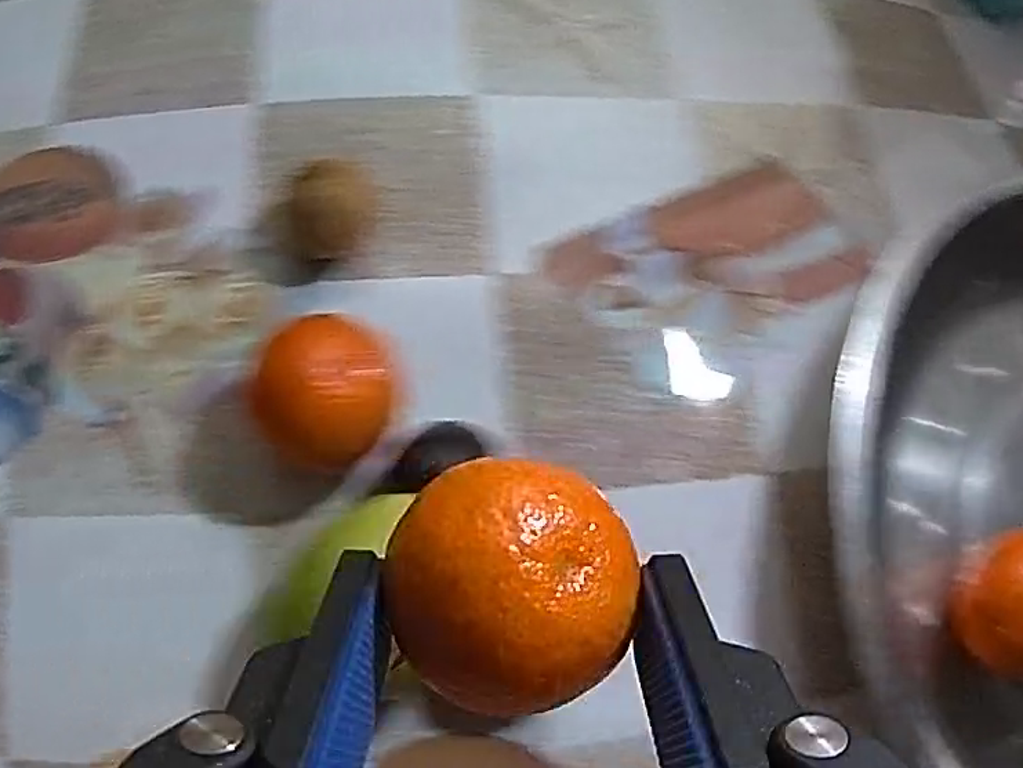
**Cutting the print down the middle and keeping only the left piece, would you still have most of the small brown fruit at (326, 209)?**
yes

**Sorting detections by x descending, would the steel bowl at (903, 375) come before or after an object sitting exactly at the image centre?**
before

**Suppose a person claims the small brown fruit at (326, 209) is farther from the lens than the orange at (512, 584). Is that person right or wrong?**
right

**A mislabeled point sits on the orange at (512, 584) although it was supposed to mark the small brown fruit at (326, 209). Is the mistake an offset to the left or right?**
right

